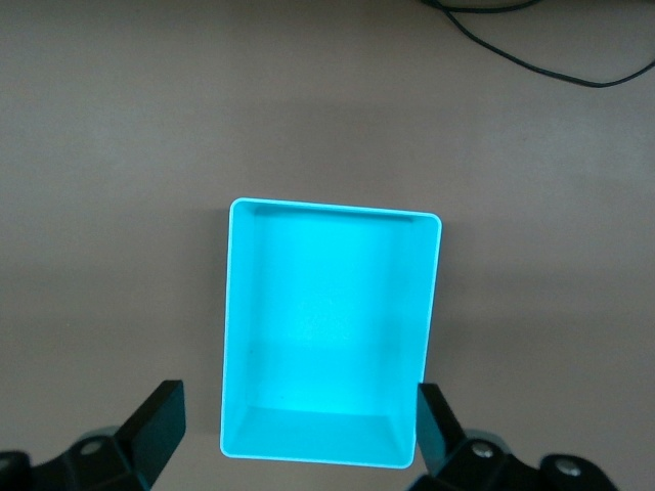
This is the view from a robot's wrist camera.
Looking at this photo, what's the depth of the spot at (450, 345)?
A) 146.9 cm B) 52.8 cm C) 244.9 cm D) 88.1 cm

B) 52.8 cm

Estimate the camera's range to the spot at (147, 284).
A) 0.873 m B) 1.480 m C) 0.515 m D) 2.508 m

C) 0.515 m

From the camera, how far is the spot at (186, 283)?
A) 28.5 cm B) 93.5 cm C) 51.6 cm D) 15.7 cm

C) 51.6 cm

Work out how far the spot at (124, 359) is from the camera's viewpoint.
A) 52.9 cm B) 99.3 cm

A) 52.9 cm

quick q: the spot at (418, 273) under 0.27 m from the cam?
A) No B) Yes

A) No

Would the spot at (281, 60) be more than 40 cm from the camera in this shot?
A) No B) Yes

B) Yes

